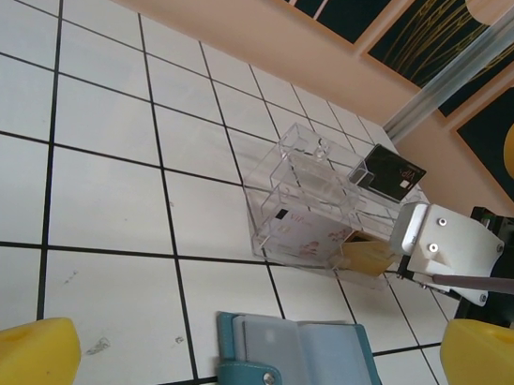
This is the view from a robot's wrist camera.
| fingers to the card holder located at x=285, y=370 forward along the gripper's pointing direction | 13 cm |
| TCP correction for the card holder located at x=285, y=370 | 2 cm right / 18 cm down |
